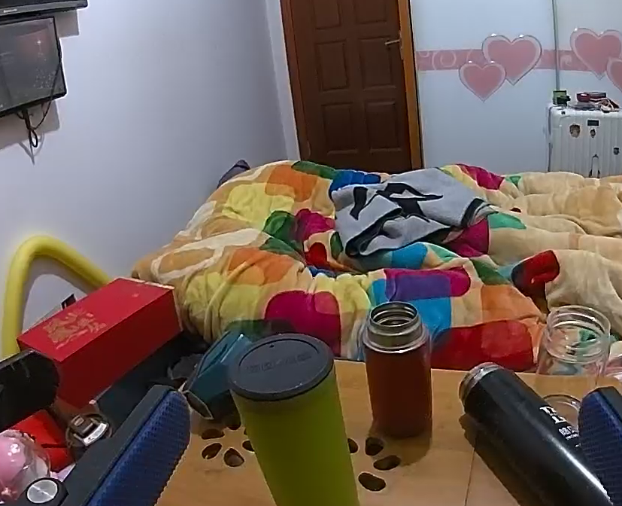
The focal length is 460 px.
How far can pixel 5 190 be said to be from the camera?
4.129ft

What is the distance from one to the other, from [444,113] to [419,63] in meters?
0.287

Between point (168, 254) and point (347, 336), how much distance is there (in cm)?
43.2

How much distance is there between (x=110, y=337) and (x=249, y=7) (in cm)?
257.3

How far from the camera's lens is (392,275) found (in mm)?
788

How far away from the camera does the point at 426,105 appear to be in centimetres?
224.7

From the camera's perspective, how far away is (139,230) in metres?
1.899

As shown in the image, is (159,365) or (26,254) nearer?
(159,365)

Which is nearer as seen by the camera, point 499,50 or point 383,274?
point 383,274

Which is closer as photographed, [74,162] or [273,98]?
[74,162]

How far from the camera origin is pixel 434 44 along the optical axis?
2098mm

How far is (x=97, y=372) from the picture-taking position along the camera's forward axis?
0.680 m

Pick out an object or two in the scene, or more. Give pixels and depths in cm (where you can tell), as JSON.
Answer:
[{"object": "clear glass jar", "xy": [575, 342]}, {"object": "brown open bottle", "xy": [396, 369], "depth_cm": 39.2}, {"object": "black flask", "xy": [541, 455], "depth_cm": 31.2}, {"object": "dark grey lid", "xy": [284, 368], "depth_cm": 26.6}]

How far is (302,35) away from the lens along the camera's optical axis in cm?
290.1

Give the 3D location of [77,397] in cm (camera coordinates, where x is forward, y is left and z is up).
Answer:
(64.3, 37.5, -22.1)

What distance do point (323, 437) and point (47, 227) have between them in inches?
59.38

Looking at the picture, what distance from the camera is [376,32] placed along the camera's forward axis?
271.4cm

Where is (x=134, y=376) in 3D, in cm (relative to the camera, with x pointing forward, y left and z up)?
(76.3, 31.8, -21.4)
